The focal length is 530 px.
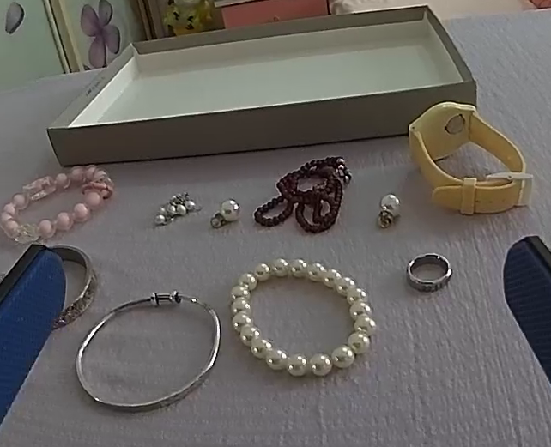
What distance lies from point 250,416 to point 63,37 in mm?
1677

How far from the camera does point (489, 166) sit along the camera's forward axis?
31.2 centimetres

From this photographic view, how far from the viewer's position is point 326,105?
1.144 ft

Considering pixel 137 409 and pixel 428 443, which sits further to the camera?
pixel 137 409

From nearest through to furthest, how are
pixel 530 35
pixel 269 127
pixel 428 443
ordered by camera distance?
1. pixel 428 443
2. pixel 269 127
3. pixel 530 35

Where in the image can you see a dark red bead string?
(306, 196)

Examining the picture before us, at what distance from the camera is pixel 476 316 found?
226mm

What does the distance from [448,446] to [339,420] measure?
4.4 centimetres

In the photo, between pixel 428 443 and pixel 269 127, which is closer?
pixel 428 443

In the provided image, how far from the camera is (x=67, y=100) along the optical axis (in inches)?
21.19

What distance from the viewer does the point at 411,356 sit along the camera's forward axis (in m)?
0.218

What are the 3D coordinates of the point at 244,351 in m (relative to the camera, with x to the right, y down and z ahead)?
(-0.014, 0.059, 0.237)

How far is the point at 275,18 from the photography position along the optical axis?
2025 mm

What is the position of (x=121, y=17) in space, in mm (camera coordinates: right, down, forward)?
(-665, -850, 2060)

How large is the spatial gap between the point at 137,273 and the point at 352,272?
0.118 meters

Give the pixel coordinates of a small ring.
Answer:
(429, 271)

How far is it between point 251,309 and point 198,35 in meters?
0.377

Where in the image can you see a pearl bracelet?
[302, 316]

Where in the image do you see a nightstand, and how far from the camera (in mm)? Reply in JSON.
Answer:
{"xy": [279, 5], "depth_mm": 1991}

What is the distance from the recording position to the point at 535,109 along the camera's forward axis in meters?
0.355

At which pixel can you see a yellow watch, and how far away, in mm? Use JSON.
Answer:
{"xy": [468, 160], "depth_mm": 324}

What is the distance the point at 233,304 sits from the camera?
255 millimetres
